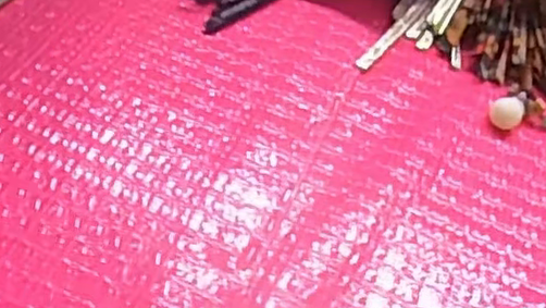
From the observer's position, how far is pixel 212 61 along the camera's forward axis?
50.6 cm

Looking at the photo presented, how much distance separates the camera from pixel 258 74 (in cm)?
50.3

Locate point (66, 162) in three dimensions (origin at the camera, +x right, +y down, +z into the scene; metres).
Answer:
(-0.128, 0.005, 0.433)

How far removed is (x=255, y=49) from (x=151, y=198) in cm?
15.1

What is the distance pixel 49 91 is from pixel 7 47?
5.2 cm

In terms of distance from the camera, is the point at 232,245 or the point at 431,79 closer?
the point at 232,245

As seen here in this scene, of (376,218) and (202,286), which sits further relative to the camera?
(376,218)

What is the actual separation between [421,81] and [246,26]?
0.14 meters

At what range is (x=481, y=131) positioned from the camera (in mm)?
503

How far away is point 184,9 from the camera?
21.27 inches

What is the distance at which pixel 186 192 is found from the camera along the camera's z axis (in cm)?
43.0

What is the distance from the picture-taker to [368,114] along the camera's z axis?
0.50 meters

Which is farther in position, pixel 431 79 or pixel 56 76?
pixel 431 79

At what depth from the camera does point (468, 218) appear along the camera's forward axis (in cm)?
45.3

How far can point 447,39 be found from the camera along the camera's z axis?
0.55 metres

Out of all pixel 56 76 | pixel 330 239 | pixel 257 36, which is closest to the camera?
pixel 330 239

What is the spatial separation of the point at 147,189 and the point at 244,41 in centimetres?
15.0

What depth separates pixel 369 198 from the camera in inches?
17.46

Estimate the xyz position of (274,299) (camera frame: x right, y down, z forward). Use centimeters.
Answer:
(0.1, 8.0, 39.1)

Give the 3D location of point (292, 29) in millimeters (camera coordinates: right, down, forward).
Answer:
(14, -94, 541)

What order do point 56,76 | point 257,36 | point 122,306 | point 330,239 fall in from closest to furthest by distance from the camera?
point 122,306 → point 330,239 → point 56,76 → point 257,36

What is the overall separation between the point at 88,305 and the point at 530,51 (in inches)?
14.33

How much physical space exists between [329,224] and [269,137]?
75mm
